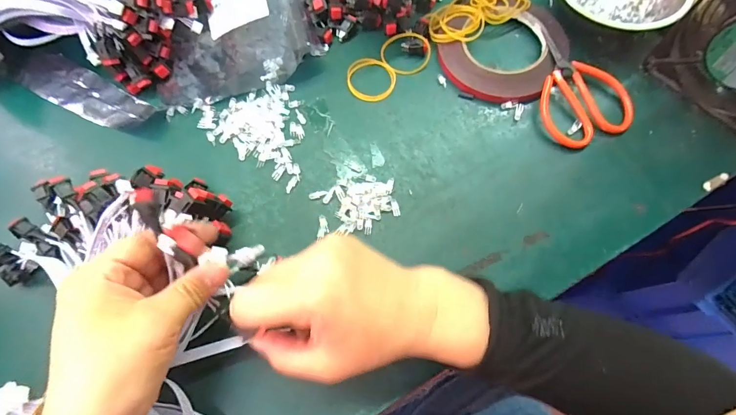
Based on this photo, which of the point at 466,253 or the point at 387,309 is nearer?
the point at 387,309

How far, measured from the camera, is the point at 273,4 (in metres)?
0.385

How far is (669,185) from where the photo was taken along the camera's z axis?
1.100ft

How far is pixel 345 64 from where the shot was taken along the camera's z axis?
0.378 m

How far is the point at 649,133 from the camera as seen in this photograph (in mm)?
352

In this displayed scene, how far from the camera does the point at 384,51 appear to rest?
0.382 m

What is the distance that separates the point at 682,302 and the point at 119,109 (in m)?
0.842

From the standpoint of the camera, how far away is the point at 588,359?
0.770ft

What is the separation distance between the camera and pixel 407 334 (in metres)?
0.223

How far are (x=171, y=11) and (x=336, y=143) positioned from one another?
7.36 inches

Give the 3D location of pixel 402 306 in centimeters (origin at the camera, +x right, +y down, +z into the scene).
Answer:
(2.0, 5.7, 22.3)

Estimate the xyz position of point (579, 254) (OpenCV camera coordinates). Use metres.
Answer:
(0.170, 0.038, 0.309)

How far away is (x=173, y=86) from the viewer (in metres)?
0.364

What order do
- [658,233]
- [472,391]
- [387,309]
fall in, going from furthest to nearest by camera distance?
[658,233]
[472,391]
[387,309]

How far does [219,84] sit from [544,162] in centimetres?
31.1

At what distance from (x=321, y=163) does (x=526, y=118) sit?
0.632ft

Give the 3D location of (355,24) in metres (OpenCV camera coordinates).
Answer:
(-0.013, -0.183, 0.384)

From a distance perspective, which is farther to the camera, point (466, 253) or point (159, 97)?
point (159, 97)

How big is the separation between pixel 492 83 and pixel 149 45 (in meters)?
0.318

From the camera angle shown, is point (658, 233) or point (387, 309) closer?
point (387, 309)

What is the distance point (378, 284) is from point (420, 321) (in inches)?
1.37

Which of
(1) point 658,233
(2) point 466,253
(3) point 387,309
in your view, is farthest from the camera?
(1) point 658,233

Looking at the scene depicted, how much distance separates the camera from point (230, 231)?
0.309 metres
